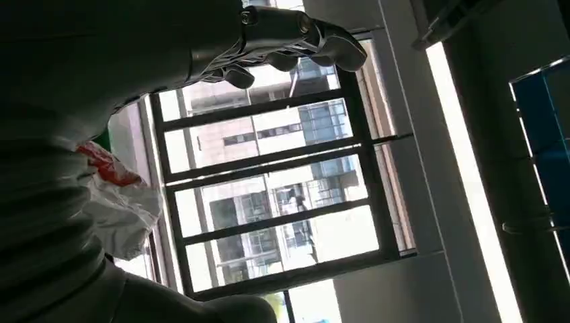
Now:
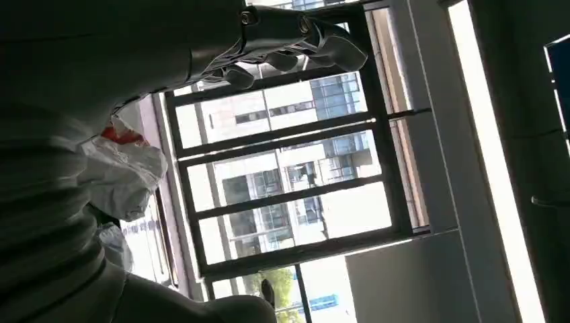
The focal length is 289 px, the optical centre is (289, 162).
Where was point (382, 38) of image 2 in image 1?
[366, 66]
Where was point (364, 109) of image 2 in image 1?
[350, 133]
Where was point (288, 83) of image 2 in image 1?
[275, 110]
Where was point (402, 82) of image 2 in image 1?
[386, 108]
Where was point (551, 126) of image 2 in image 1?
[521, 152]
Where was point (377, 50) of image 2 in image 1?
[361, 77]
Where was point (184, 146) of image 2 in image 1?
[172, 170]
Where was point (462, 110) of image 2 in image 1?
[442, 136]
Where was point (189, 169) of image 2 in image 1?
[176, 193]
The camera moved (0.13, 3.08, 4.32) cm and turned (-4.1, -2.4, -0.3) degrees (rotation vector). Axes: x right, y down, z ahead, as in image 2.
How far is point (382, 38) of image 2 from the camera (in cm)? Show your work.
Match in image 1: (366, 66)
Lens distortion: small
Corrected for the turn = (366, 66) rotated by (4.1, 2.4, 0.3) degrees = (382, 42)
Parallax in y = 42 − 38 = 4 px, too small to triangulate
Estimated depth ≈ 277.4 cm
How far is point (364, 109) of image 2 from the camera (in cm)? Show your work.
Match in image 1: (350, 133)
Lens distortion: small
Corrected for the turn = (350, 133) rotated by (4.1, 2.4, 0.3) degrees = (364, 112)
Parallax in y = 112 − 109 = 3 px, too small to triangulate
Estimated depth ≈ 272.2 cm
